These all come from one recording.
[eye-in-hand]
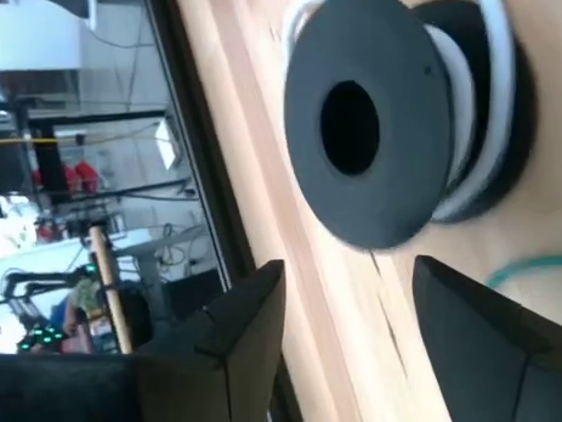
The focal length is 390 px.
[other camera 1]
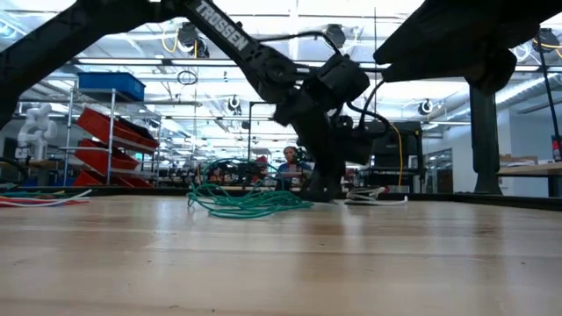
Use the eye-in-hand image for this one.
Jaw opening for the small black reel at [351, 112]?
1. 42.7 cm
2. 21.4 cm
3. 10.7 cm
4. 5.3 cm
4
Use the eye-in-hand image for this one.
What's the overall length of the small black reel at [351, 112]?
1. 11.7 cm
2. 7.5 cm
2
